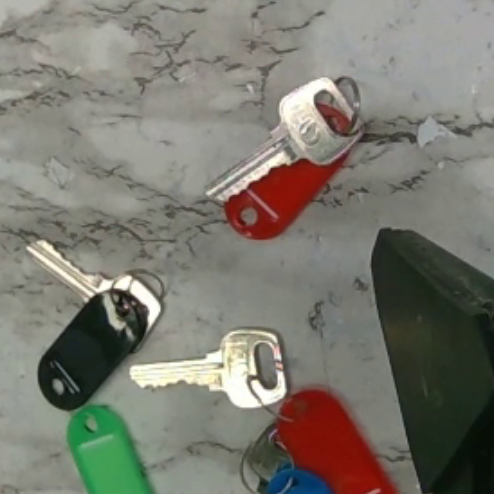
**Determine the physical width of the black-tagged key seen at (109, 329). Answer in a sentence.**
Width-wise, the black-tagged key seen at (109, 329) comes in at 0.022 m.

**need distance the black-tagged key seen at (109, 329) to the red-tagged key seen at (325, 442)
Answer in a sentence.**
The estimated distance from the red-tagged key seen at (325, 442) to the black-tagged key seen at (109, 329) is 0.077 m.

